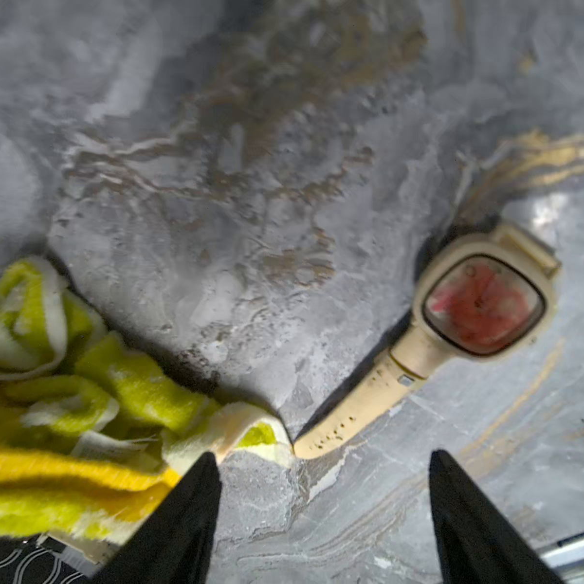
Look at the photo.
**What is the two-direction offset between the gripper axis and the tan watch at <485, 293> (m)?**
0.044 meters right / 0.045 meters up.

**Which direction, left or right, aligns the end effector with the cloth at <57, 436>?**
Left.

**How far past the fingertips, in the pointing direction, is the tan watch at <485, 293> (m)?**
Approximately 0.020 meters.

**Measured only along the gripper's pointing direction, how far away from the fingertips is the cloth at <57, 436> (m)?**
Approximately 0.033 meters.

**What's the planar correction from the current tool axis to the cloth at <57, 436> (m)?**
0.115 meters left / 0.027 meters down.

